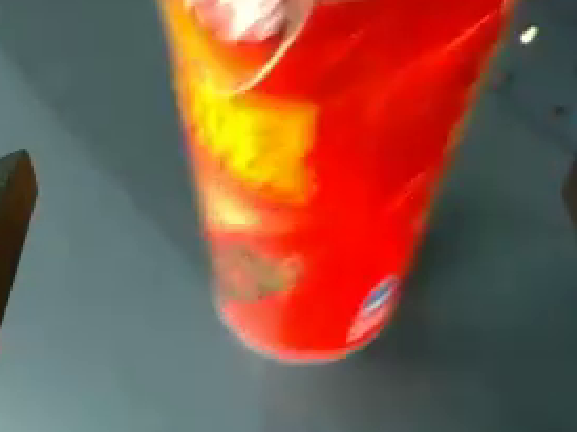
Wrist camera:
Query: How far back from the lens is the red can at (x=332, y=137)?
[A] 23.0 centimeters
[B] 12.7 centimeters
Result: [B] 12.7 centimeters
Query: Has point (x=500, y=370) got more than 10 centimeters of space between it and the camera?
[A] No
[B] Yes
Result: [B] Yes
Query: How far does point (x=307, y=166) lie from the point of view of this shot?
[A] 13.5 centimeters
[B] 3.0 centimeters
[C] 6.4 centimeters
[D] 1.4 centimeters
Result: [A] 13.5 centimeters
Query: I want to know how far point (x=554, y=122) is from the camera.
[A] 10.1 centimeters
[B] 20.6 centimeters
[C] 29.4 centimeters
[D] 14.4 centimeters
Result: [C] 29.4 centimeters
